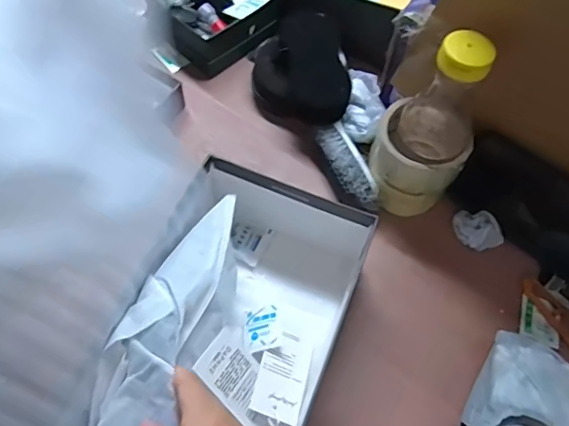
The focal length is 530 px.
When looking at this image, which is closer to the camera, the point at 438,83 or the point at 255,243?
the point at 438,83

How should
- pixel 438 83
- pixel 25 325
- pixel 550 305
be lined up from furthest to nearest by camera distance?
pixel 550 305 > pixel 438 83 > pixel 25 325

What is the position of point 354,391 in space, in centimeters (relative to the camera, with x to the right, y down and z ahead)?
(5.9, 15.0, 46.4)

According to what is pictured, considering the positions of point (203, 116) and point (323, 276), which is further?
point (203, 116)

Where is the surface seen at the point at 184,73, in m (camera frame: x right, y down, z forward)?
(-0.118, -0.165, 0.623)

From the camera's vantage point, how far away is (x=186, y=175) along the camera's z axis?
0.433 m

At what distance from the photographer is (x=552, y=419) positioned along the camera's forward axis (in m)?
0.413

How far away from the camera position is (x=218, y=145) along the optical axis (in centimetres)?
57.5

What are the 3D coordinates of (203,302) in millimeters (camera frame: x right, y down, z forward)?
(-62, 67, 412)

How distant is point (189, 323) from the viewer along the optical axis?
405 millimetres

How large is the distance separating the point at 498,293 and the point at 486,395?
114 mm

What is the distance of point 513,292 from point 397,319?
11.3cm

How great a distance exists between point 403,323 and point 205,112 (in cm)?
30.9

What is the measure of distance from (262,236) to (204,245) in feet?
0.328

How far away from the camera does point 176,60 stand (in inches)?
25.30

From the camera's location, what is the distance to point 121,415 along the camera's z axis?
372mm

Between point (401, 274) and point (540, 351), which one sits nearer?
point (540, 351)

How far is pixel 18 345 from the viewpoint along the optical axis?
34.5 cm

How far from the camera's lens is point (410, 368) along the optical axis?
18.74 inches

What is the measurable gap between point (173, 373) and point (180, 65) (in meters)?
0.402

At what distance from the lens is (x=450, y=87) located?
1.407ft

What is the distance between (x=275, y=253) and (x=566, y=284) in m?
0.275

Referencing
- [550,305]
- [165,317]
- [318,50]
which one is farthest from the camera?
[318,50]
